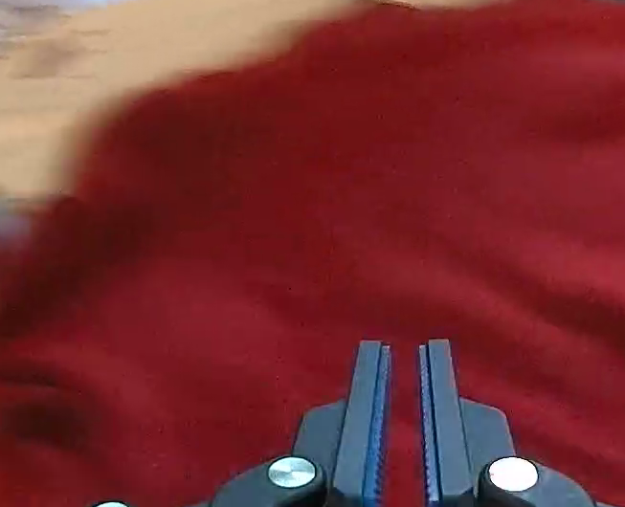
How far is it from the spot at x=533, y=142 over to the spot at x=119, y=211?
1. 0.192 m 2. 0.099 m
1

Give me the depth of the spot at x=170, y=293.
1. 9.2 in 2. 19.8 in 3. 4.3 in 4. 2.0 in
1

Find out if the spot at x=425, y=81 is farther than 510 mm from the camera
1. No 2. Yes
1

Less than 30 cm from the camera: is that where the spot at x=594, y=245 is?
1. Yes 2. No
1

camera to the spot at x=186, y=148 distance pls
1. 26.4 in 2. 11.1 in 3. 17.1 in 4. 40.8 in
2

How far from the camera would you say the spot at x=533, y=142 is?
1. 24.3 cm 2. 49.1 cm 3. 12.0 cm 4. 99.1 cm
1

